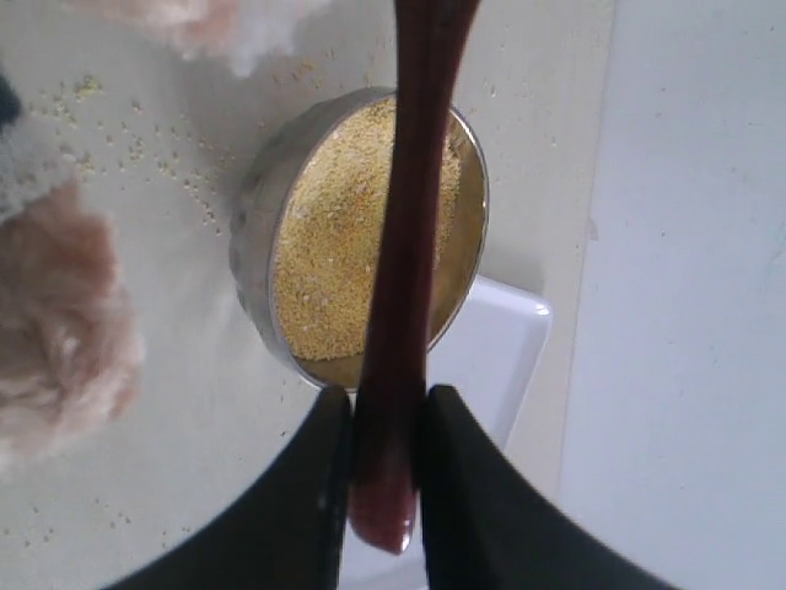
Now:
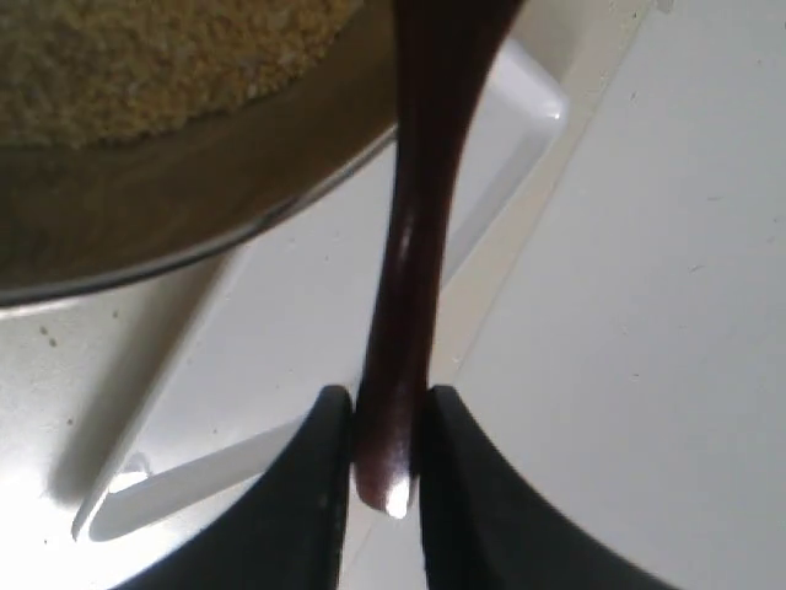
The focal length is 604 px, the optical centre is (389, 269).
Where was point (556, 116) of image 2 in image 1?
[546, 312]
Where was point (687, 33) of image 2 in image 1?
[611, 250]
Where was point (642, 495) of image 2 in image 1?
out of view
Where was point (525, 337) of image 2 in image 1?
[590, 479]
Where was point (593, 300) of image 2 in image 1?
[626, 434]
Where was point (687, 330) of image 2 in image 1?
[693, 438]
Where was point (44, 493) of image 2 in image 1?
hidden
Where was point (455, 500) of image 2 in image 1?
on the gripper
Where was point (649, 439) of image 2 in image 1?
[707, 540]
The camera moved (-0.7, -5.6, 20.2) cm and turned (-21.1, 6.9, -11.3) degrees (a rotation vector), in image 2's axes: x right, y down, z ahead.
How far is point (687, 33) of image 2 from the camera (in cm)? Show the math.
Match in image 1: (611, 250)
Lens distortion: small
With the camera's turn undone = (611, 250) rotated by (21.1, -6.9, 11.3) degrees = (565, 61)
Parallax in x = 565 - 687 = -122 px
Pixels from centre = 565 - 389 = 176 px
Depth = (focal length * move right - pixels from centre * move ahead) / parallax = (604 * (-0.7) - 176 * 20.2) / (-122) = (-422.8 - 3555.2) / (-122) = -3978 / (-122) = 32.6 cm
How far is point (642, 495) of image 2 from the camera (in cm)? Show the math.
Match in image 1: out of view, so can't triangulate
Depth: about 48.7 cm
